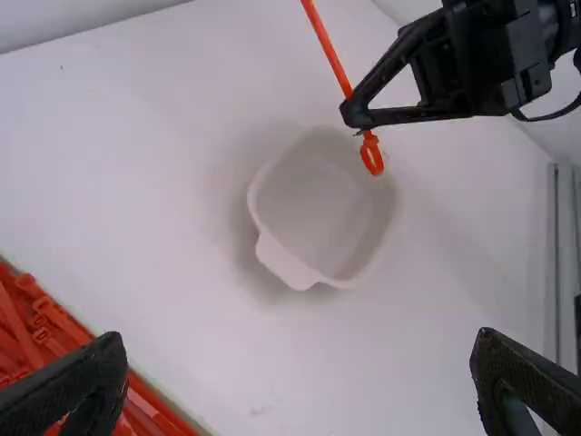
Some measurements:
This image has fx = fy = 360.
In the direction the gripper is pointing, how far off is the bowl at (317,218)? approx. 28.3 centimetres
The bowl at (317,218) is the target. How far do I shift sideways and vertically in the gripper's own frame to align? right: 2.0 centimetres / down: 9.7 centimetres
